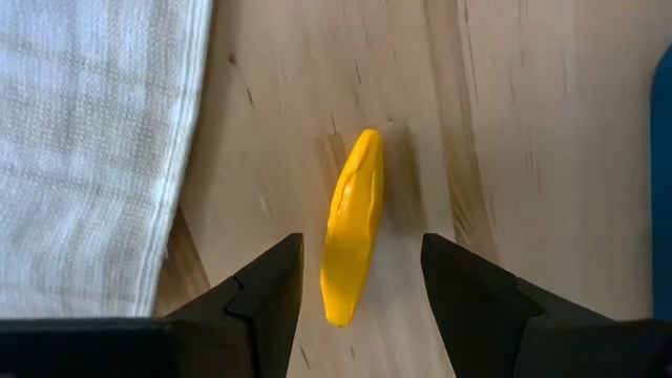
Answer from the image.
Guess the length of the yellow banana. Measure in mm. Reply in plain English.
The maximum extent of the yellow banana is roughly 64 millimeters.
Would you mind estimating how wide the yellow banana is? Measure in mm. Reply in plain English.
The true width of the yellow banana is 15 millimeters.
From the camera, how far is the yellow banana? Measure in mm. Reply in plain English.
The photo places the yellow banana at a depth of 104 millimeters.
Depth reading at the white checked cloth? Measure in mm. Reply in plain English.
The white checked cloth lies at roughly 96 millimeters from the camera.
